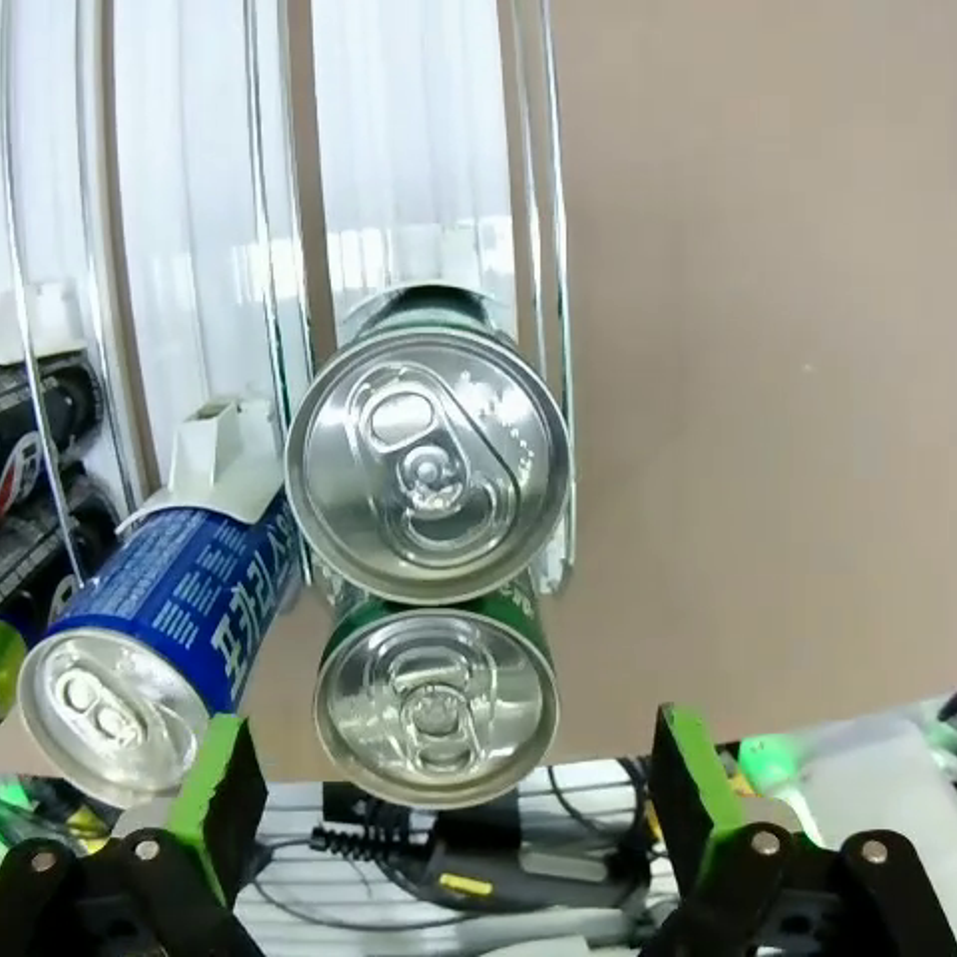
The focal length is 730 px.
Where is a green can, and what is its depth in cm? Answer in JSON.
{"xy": [437, 698], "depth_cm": 14.3}
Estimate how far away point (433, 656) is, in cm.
14.1
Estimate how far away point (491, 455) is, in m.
0.127
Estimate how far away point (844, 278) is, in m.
0.256
